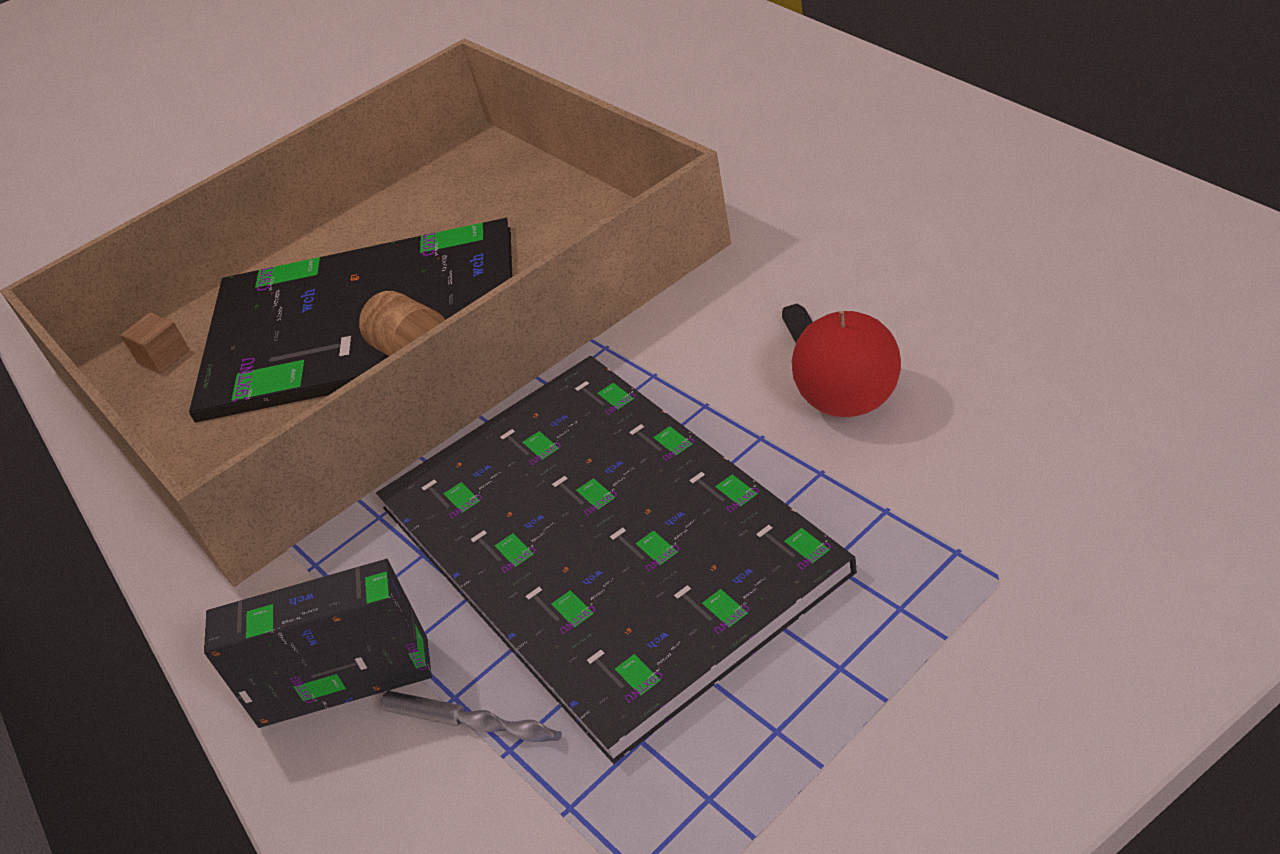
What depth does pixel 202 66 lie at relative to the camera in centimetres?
122.7

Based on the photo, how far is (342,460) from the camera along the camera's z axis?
720mm

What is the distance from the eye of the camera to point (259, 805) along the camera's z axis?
603mm

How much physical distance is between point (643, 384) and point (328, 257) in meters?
0.293

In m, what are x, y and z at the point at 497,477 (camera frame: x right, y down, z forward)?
(-0.083, 0.029, 0.715)

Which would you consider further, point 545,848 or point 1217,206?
point 1217,206

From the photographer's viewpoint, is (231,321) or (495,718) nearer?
(495,718)

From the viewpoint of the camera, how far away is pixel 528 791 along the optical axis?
1.909ft

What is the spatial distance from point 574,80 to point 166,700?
941 mm

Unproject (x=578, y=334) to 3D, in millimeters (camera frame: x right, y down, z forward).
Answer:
(-40, -60, 801)

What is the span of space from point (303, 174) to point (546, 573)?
45.3 cm

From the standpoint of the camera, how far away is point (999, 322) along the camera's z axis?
0.754m

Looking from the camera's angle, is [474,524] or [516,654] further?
[474,524]

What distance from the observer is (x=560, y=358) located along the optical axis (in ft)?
2.627

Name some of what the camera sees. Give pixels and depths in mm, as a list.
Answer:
- block (155, 342): 854 mm
- cylinder (395, 321): 770 mm

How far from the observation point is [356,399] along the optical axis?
70.7cm

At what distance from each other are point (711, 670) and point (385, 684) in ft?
0.556

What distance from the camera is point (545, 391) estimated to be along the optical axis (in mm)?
761
